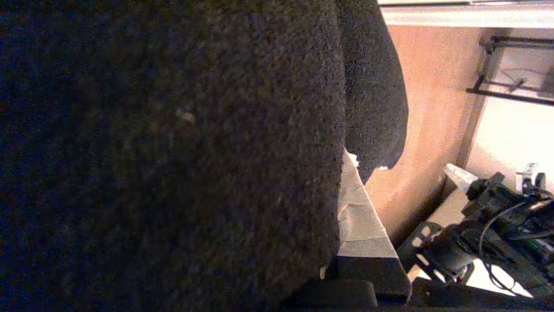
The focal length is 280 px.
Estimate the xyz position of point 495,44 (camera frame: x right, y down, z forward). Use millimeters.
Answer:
(1345, -709, 1705)

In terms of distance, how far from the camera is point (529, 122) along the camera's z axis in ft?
5.902

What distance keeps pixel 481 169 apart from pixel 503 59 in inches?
30.54

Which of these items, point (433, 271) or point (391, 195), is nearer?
point (433, 271)

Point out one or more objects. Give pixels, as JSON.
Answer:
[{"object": "cushion", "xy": [172, 151]}]

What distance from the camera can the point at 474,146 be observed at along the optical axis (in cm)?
206.1

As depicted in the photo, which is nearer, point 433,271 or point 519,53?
point 433,271

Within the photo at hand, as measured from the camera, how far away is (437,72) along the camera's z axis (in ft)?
4.652

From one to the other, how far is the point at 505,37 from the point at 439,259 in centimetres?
178.0

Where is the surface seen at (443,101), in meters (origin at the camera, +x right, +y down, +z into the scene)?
(0.933, -0.326, 1.555)

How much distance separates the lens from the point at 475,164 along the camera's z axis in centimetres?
208.5

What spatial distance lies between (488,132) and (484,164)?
240mm

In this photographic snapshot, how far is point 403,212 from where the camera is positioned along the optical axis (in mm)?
1537

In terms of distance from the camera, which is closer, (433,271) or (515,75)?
(433,271)

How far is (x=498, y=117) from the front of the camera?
1909 millimetres

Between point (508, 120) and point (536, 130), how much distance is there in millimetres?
159

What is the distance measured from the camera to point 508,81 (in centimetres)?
178.3

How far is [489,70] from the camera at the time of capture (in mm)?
1806
